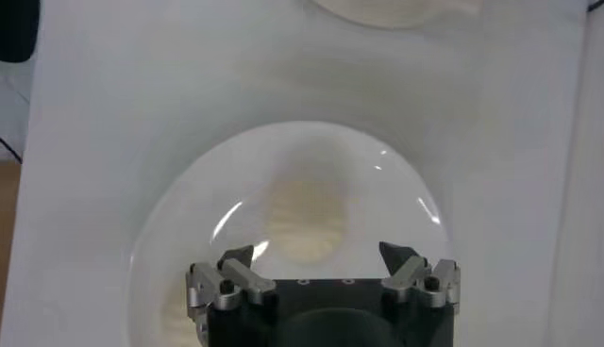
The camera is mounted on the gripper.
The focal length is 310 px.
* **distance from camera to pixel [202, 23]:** 276 millimetres
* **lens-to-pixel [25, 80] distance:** 654 millimetres
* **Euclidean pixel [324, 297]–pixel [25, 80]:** 824 millimetres
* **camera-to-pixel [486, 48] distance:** 352 millimetres
